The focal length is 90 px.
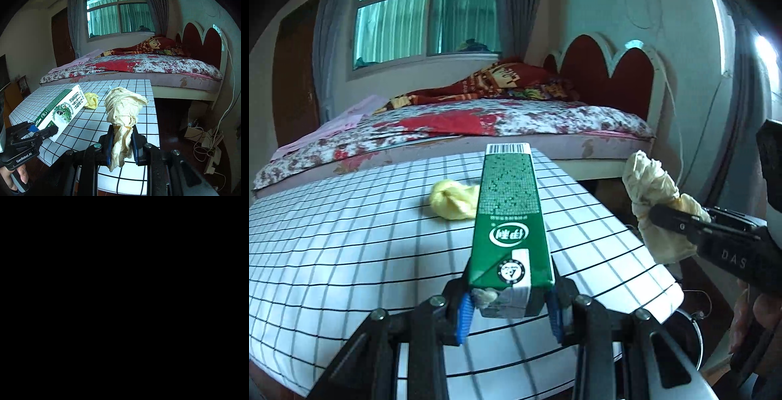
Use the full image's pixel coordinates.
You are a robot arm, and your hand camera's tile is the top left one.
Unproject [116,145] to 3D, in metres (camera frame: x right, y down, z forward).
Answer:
(-0.004, 0.046, 0.083)

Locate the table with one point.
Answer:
(136, 90)

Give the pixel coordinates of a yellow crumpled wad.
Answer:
(91,101)

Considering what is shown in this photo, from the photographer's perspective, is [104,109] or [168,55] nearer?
[104,109]

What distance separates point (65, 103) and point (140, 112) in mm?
216

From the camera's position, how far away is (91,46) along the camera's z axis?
188.2cm

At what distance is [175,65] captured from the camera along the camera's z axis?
0.524m

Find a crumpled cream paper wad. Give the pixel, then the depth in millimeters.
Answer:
(123, 108), 104 millimeters

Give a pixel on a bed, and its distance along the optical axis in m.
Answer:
(136, 66), 0.587 m

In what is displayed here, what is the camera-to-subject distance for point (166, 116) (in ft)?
2.688

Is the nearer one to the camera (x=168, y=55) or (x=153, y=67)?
(x=153, y=67)

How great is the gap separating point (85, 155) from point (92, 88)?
1.528 ft

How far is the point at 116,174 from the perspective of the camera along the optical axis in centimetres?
13.4

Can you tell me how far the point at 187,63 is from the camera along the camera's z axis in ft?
1.703

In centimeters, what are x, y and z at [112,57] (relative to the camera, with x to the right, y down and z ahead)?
(-9.8, -48.3, 102.7)

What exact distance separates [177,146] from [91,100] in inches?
26.46

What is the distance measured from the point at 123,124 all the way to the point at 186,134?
722mm

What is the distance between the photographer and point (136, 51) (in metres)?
1.248

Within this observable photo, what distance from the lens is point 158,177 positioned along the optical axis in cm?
3.9

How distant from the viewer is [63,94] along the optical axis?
17.1cm

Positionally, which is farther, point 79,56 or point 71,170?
point 79,56
